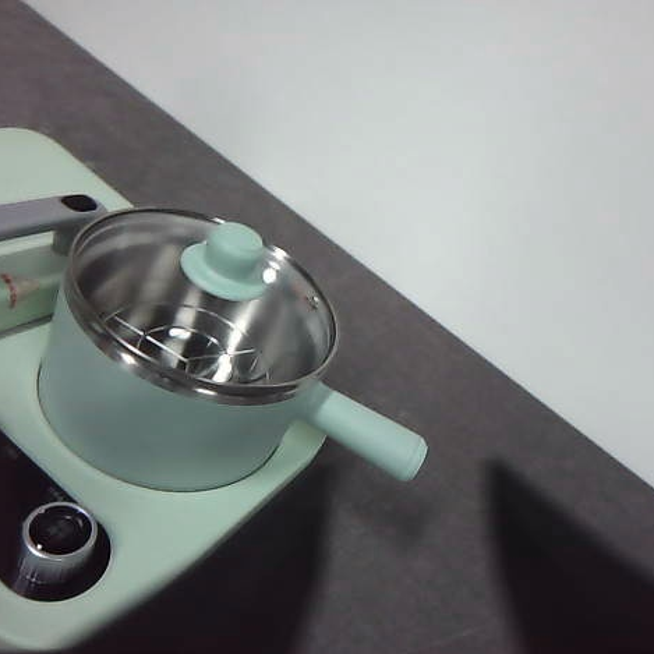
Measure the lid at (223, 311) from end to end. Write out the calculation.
Physical size: about 15.2 cm
Endpoints: (67, 274), (335, 338)
Size in the image = sqrt((335 - 67)^2 + (338 - 274)^2) = 276 px
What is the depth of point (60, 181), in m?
0.47
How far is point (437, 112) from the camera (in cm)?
72.1
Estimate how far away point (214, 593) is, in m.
0.08
